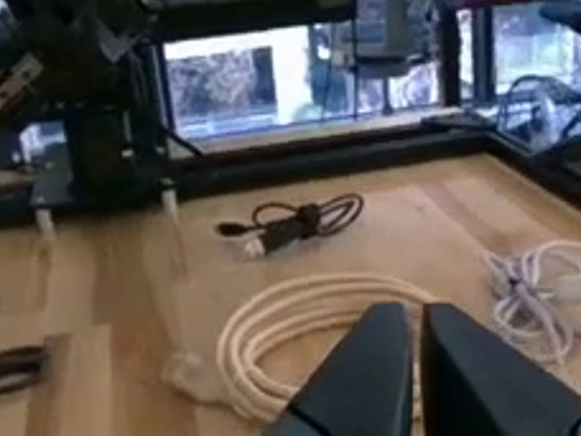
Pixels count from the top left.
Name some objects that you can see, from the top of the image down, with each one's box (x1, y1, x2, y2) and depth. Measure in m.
1. black bundled cable: [217, 194, 364, 258], 0.636 m
2. white coiled cable: [166, 273, 438, 421], 0.518 m

